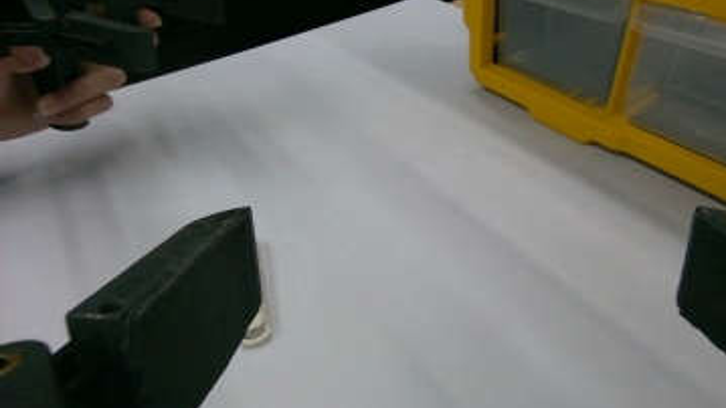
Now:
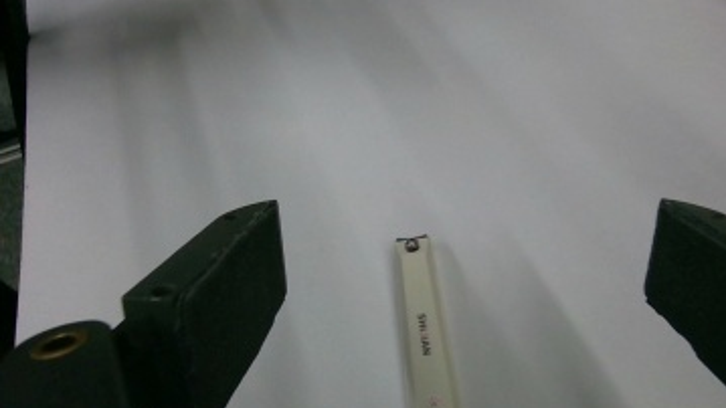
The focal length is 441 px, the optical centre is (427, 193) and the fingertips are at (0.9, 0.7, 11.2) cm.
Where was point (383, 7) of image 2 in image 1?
[239, 132]
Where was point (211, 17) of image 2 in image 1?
[124, 153]
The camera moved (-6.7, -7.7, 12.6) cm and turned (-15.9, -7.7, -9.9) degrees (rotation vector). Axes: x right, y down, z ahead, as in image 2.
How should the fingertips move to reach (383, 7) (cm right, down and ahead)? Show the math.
Same point in image 1: (239, 132)
Lens distortion: small
Corrected for the turn = (239, 132) rotated by (15.9, 7.7, 9.9) degrees = (317, -24)
Shift in x = 317 - 383 = -66 px
Pixels from centre = 317 - 427 = -110 px
Depth = (focal length · move right - pixels from centre · move ahead) / shift = (441 · (-6.7) - (-110) · 12.6) / (-66) = (-2954.7 - (-1386)) / (-66) = -1568.7 / (-66) = 23.8 cm
Right of the camera = (x - centre x) · depth / focal length = (383 - 427) · 23.8 / 441 = -2.4 cm
Down from the camera = (y - centre y) · depth / focal length = (7 - 193) · 23.8 / 441 = -10.0 cm
From the fingertips = (right, down, depth) - fingertips = (-2.4, -10.0, 23.8) - (0.9, 0.7, 11.2) = (-3.3, -10.7, 12.6) cm
Between the fingers? no
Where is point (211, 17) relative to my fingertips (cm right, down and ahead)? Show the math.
Same point in image 1: (124, 153)
Lens distortion: small
Corrected for the turn = (124, 153) rotated by (15.9, 7.7, 9.9) degrees = (206, -16)
Shift in y = -16 - 17 = -33 px
Pixels from centre = -16 - 193 = -209 px
Depth = (focal length · move down - pixels from centre · move ahead) / shift = (441 · (-7.7) - (-209) · 12.6) / (-33) = (-3395.7 - (-2633.4)) / (-33) = -762.3 / (-33) = 23.1 cm
Right of the camera ≈ -11.5 cm
Down from the camera ≈ -9.3 cm
From the fingertips = (right, down, depth) - fingertips = (-11.5, -9.3, 23.1) - (0.9, 0.7, 11.2) = (-12.4, -10.0, 11.9) cm
Between the fingers? no
